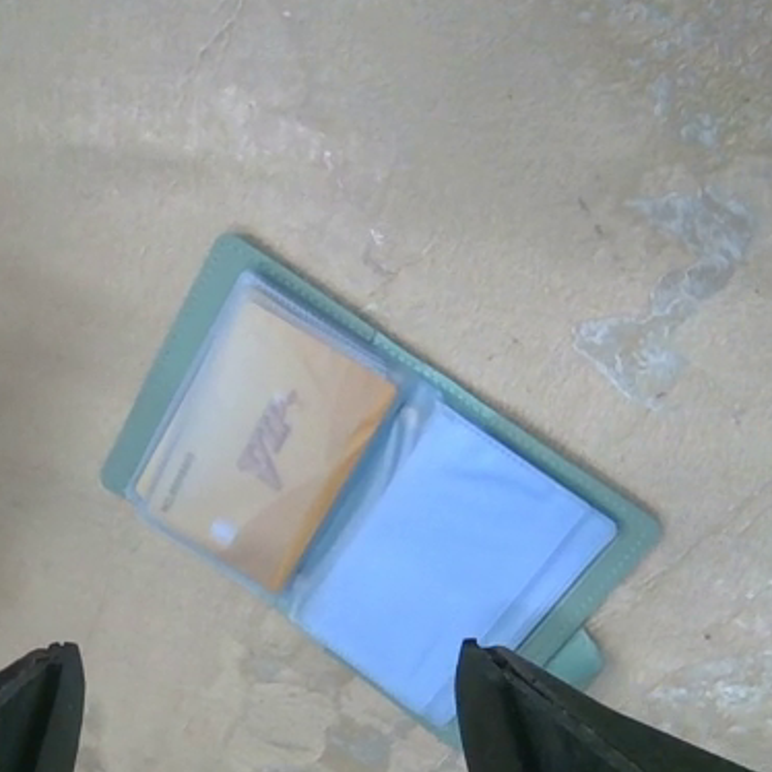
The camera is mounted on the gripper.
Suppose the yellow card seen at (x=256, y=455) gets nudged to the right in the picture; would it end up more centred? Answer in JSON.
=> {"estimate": "yes"}
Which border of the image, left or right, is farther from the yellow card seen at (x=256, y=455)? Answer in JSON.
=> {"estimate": "right"}
